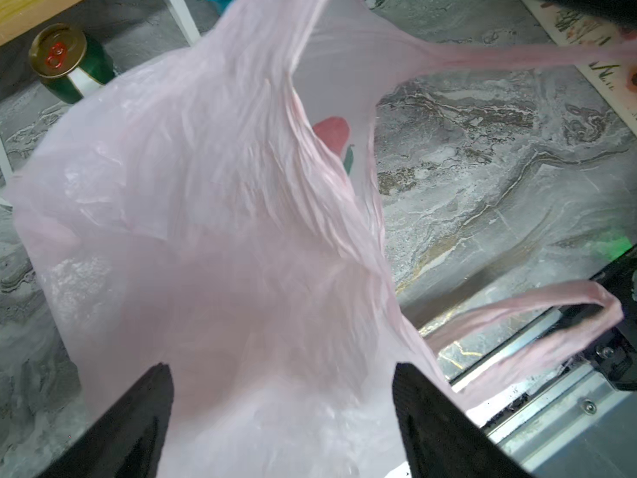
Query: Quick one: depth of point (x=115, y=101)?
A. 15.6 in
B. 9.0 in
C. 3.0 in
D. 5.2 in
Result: D
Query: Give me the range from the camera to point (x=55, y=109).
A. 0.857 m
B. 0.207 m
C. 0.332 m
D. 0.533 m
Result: C
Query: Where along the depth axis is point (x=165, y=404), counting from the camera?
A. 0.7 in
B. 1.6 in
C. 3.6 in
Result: C
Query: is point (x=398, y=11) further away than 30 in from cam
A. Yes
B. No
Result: B
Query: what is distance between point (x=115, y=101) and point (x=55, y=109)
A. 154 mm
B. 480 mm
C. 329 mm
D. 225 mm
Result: C
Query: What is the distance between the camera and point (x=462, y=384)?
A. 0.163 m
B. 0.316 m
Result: B
